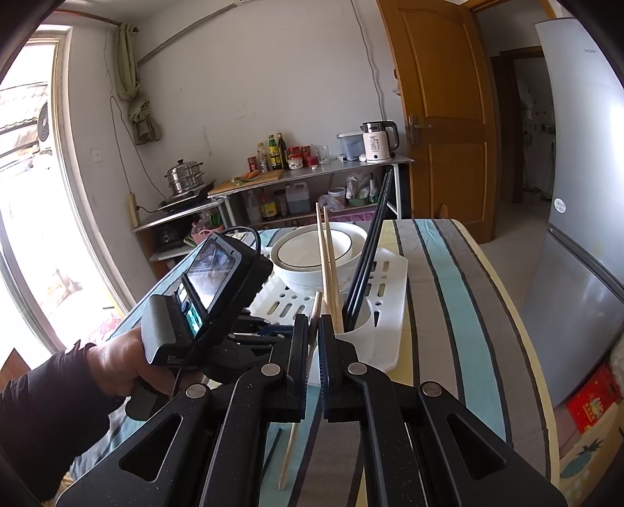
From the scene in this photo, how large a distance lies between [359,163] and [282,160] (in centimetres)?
57.7

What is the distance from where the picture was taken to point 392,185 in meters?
1.457

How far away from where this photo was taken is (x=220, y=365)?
0.506 ft

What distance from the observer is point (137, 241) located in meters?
1.367

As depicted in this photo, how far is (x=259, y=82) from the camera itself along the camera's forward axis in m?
1.321

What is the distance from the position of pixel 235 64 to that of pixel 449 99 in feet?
4.850

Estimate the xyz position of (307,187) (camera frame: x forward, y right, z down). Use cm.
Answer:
(158.5, -2.2, -50.6)

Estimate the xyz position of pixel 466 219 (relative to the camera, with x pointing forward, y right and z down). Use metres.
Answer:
(1.502, 1.162, -0.316)

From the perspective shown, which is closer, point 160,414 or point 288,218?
point 160,414

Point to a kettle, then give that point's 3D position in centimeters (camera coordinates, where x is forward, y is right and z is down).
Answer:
[376,142], at (116.2, 36.1, -65.5)

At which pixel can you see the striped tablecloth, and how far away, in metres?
(448,296), 0.325 metres

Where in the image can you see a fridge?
(585,233)

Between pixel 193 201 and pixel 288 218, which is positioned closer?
pixel 193 201

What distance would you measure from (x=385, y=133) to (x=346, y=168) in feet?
1.014

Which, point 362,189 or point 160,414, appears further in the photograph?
point 362,189

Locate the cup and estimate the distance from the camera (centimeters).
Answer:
[359, 332], 22.4 centimeters

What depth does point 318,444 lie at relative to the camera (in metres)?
0.186

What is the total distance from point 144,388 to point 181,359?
0.048 metres

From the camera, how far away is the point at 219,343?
162mm

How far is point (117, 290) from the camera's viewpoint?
3.967ft

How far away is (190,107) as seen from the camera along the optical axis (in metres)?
1.370

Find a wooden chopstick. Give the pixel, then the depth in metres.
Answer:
(290, 448), 0.186 metres
